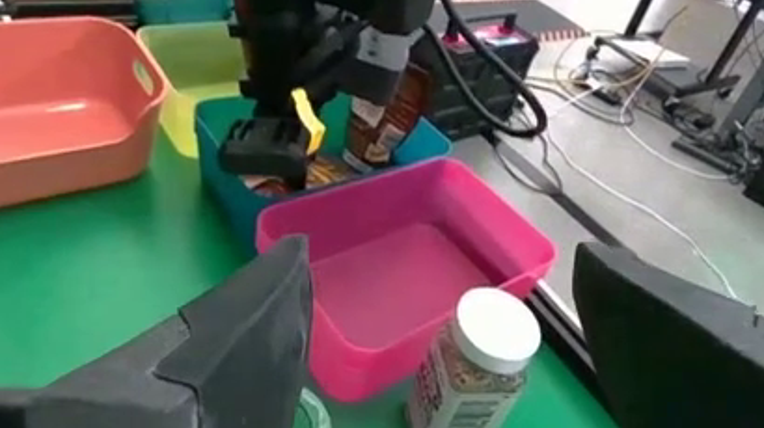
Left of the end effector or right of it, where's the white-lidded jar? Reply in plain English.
right
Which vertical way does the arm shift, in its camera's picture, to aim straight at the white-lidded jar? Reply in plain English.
That's a move down.
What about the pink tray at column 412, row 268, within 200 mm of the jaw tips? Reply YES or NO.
NO
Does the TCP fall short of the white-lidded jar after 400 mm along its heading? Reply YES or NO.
NO
